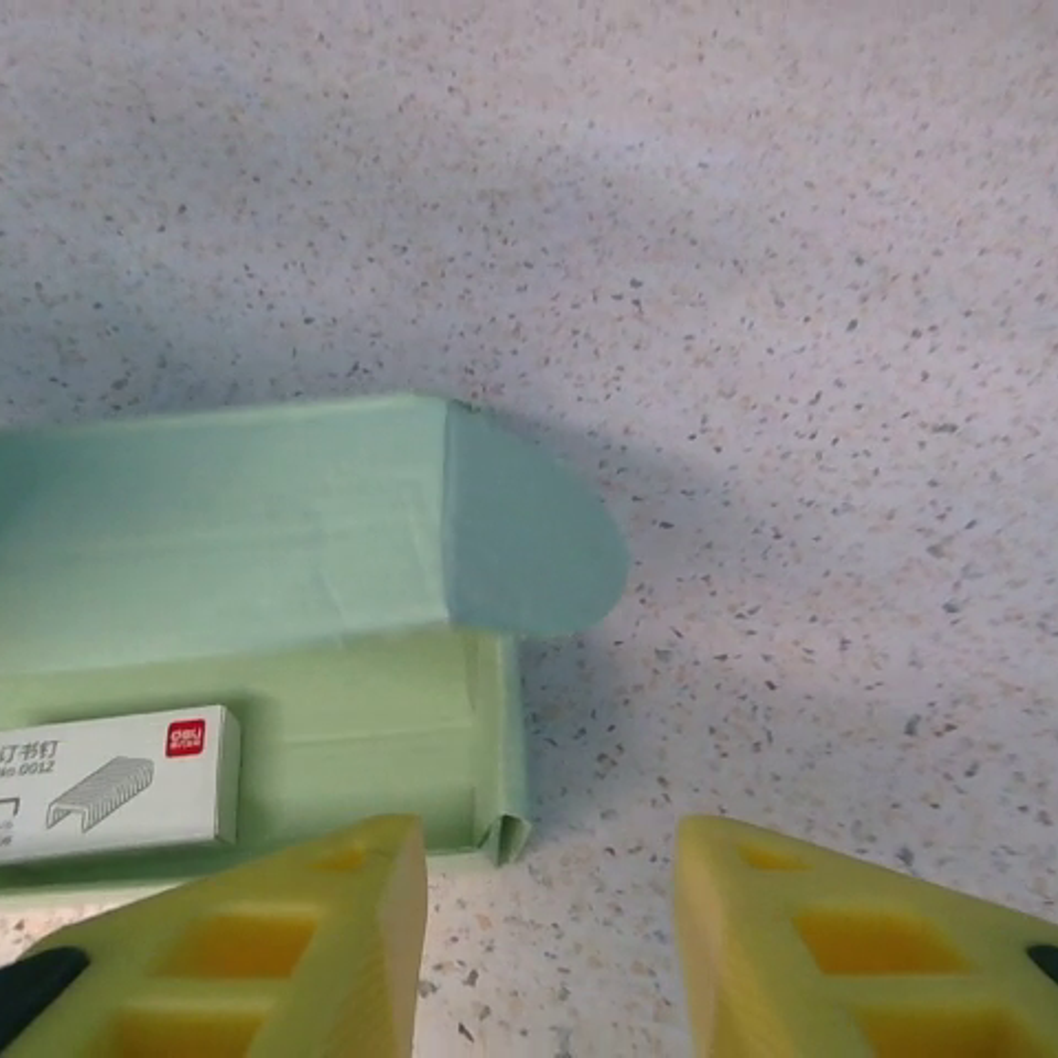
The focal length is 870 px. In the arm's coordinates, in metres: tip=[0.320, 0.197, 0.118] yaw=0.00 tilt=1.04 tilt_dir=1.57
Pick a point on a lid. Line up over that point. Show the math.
Lid: pixel (181, 541)
Spot straight below the gripper: (553, 976)
Offset right in the picture ~ -0.043 m
Offset up in the picture ~ 0.034 m
Picture right, in the arm's axes = (cos(yaw), sin(yaw)) = (cos(0.00), sin(0.00)) = (1.000, 0.000)
Picture up, in the arm's axes = (-sin(yaw), cos(yaw)) = (0.000, 1.000)
Move = offset right * picture right + offset up * picture up = -0.043 * (1.000, 0.000) + 0.034 * (0.000, 1.000) = (-0.043, 0.034) m
Goal = tip + move = (0.320, 0.197) + (-0.043, 0.034) = (0.277, 0.231) m
Length of the move = sqrt((-0.043)**2 + 0.034**2) = 0.055 m
Lined up before moving (within 0.02 m)? 0.055 >= 0.02, so no
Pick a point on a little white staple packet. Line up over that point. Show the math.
Little white staple packet: pixel (106, 783)
Spot straight below the gripper: (553, 976)
Offset right in the picture ~ -0.100 m
Offset up in the picture ~ 0.038 m
Picture right, in the arm's axes = (cos(yaw), sin(yaw)) = (cos(0.00), sin(0.00)) = (1.000, 0.000)
Picture up, in the arm's axes = (-sin(yaw), cos(yaw)) = (0.000, 1.000)
Move = offset right * picture right + offset up * picture up = -0.100 * (1.000, 0.000) + 0.038 * (0.000, 1.000) = (-0.100, 0.038) m
Goal = tip + move = (0.320, 0.197) + (-0.100, 0.038) = (0.220, 0.235) m
Length of the move = sqrt((-0.100)**2 + 0.038**2) = 0.107 m
Lined up before moving (within 0.02 m)? 0.107 >= 0.02, so no
